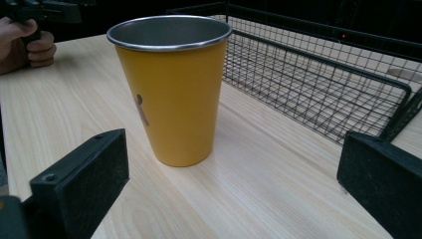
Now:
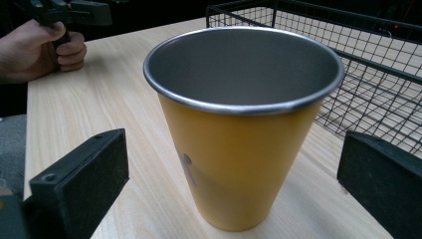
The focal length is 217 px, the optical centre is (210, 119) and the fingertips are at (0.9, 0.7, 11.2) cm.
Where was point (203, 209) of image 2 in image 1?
[160, 150]
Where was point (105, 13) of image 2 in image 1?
[75, 12]
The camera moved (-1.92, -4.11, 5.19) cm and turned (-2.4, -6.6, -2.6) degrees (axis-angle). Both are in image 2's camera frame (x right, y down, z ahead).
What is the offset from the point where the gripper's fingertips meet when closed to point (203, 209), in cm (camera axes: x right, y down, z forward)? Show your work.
In image 1: (160, 150)
Lens distortion: small
With the camera's turn undone = (160, 150) rotated by (2.4, 6.6, 2.6) degrees = (185, 139)
Shift in y = 139 − 209 = -70 px
Pixels from centre = 139 − 119 = 20 px
Depth = (focal length × move down − pixels from centre × move ahead) ÷ shift = (217 × (-4.11) − 20 × 5.19) ÷ (-70) = (-891.87 − 103.8) ÷ (-70) = -995.67 ÷ (-70) = 14.2 cm
Right of the camera = (x − centre x) × depth ÷ focal length = (203 − 210) × 14.2 ÷ 217 = -0.5 cm
Down from the camera = (y − centre y) × depth ÷ focal length = (209 − 119) × 14.2 ÷ 217 = 5.9 cm
Offset = (right, down, depth) − fingertips = (-0.5, 5.9, 14.2) − (0.9, 0.7, 11.2) = (-1.4, 5.2, 3.0) cm
Between the fingers? no
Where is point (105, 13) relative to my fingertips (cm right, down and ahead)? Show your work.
In image 1: (75, 12)
Lens distortion: small
With the camera's turn undone = (75, 12) rotated by (2.4, 6.6, 2.6) degrees = (110, 2)
Shift in y = 2 − 13 = -11 px
Pixels from centre = 2 − 119 = -117 px
Depth = (focal length × move down − pixels from centre × move ahead) ÷ shift = (217 × (-4.11) − (-117) × 5.19) ÷ (-11) = (-891.87 − (-607.23)) ÷ (-11) = -284.64 ÷ (-11) = 25.9 cm
Right of the camera ≈ -12.7 cm
Down from the camera ≈ -12.8 cm
Offset = (right, down, depth) − fingertips = (-12.7, -12.8, 25.9) − (0.9, 0.7, 11.2) = (-13.6, -13.5, 14.7) cm
Between the fingers? no
